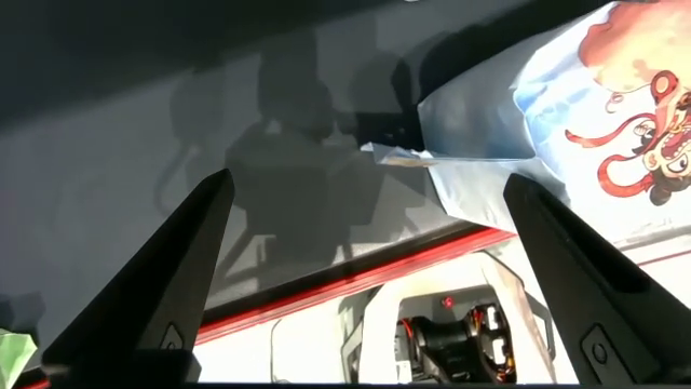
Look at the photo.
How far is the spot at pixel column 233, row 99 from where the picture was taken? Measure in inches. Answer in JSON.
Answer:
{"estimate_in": 8.0}
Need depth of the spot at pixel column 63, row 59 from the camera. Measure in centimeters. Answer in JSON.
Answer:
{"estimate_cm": 19.9}
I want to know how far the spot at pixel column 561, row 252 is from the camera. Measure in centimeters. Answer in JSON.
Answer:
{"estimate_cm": 9.2}
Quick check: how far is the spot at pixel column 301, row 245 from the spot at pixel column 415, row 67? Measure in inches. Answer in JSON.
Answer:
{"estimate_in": 4.9}
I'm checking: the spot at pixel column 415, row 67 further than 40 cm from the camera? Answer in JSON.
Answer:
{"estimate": false}
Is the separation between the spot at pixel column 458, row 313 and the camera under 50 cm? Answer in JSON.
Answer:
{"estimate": false}
